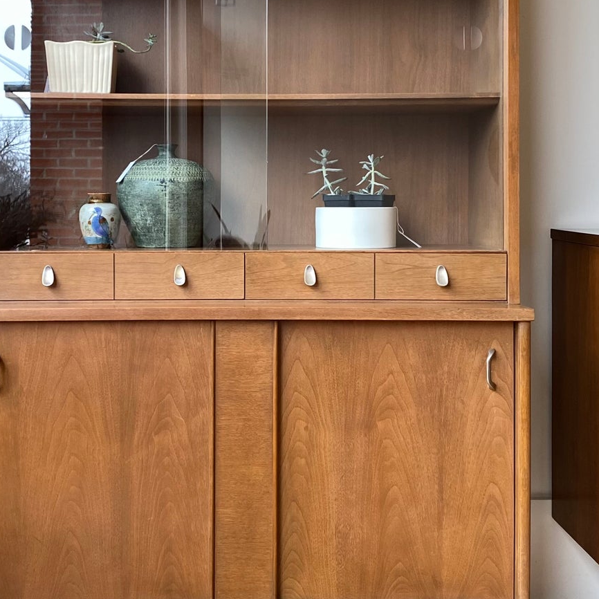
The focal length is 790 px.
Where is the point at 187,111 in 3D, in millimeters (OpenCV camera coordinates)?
(-267, -448, 1829)

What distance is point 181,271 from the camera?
178cm

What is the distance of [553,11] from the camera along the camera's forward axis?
2.23 meters

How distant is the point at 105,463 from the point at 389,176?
0.95 m

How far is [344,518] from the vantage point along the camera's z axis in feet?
5.99

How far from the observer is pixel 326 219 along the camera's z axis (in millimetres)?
1883

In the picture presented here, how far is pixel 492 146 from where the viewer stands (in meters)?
1.89

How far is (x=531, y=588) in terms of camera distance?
2.38 metres

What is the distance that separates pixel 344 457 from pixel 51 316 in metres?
0.72

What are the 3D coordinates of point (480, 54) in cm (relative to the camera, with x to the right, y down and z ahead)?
(43, -59, 188)

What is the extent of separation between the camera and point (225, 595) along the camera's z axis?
5.92 feet

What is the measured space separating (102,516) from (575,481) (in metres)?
1.21

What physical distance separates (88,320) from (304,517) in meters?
0.65

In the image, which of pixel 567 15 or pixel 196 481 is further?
pixel 567 15

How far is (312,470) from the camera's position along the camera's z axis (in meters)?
1.81

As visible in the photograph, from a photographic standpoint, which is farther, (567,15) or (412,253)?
(567,15)

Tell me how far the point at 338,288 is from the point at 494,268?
0.36 meters

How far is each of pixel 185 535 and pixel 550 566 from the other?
1.13 m

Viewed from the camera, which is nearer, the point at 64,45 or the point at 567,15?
the point at 64,45

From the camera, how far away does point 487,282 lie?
72.5 inches

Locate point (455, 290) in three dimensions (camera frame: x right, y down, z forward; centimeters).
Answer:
(35, -2, 184)
